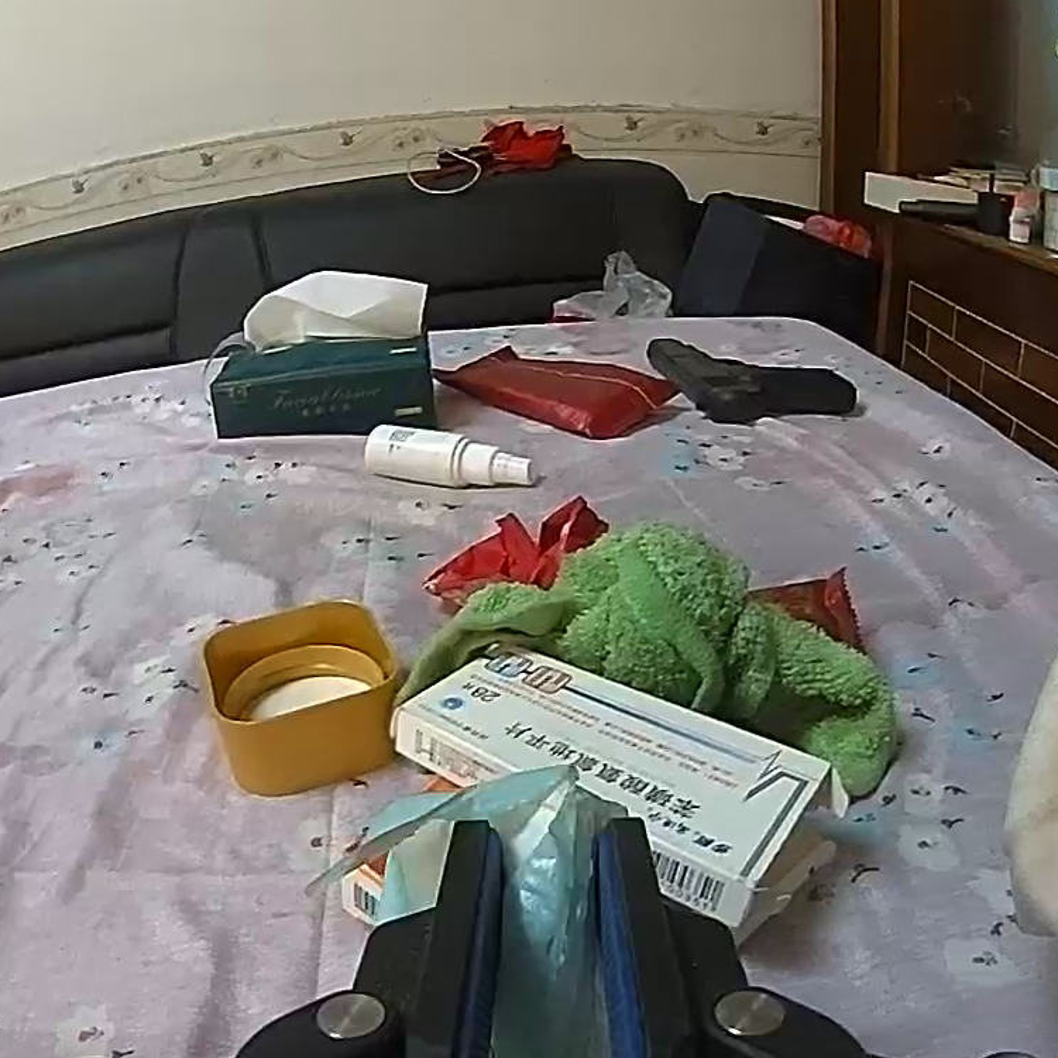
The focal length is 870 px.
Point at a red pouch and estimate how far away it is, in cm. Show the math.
Location: (528, 557)
Edges: (451, 609), (585, 504)
Apparent size = √((585 - 451)² + (609 - 504)²) = 170 px
True size ≈ 6.8 cm
Depth = focal length × true size / apparent size = 870 × 6.8 / 170 = 34.8 cm
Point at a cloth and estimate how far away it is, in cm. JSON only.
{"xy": [645, 608], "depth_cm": 25.6}
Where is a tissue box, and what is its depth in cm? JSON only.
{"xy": [325, 385], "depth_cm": 52.4}
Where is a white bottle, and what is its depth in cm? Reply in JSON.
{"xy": [426, 456], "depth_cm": 46.8}
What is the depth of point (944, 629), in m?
0.340
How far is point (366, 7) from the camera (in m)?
1.434
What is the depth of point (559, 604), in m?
0.268
